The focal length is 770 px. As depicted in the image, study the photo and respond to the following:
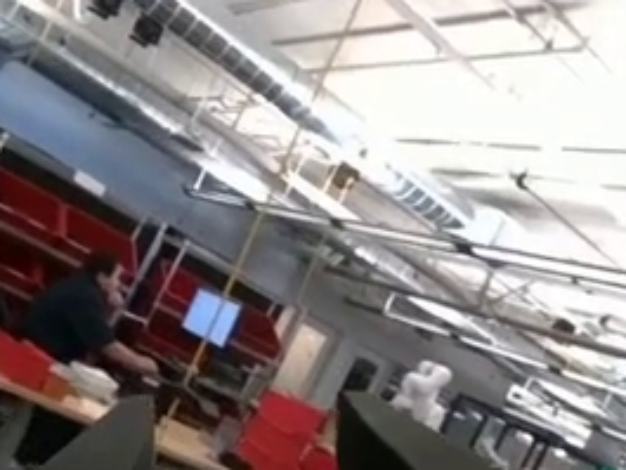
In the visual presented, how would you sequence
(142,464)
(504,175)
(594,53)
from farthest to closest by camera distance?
(504,175), (594,53), (142,464)

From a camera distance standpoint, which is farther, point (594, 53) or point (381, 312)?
point (381, 312)

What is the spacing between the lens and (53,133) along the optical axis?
4.758 meters

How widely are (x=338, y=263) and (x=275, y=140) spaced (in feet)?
3.089

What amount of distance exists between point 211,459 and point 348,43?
2.468 m

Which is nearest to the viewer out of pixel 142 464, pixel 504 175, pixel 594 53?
pixel 142 464

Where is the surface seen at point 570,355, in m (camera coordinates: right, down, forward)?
(1.600, 0.784, 5.206)

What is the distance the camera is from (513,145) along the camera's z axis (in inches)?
180.06

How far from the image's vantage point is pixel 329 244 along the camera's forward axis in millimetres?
5363

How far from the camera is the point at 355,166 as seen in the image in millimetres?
5035

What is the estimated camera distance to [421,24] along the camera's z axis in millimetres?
3784

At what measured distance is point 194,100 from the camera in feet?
16.315

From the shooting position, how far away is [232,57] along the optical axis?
13.861ft

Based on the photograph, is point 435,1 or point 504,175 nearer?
point 435,1

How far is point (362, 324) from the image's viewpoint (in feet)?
17.445

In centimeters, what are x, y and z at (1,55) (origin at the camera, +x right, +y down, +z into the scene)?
(-196.6, -113.8, 464.2)

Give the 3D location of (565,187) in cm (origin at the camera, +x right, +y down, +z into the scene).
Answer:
(139.9, -25.4, 472.7)

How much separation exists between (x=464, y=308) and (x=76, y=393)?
11.069 feet

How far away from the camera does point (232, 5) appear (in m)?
4.254

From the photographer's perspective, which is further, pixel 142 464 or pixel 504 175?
pixel 504 175

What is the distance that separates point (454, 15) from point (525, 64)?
1.376ft

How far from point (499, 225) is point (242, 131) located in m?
1.778

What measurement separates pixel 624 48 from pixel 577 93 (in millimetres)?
449
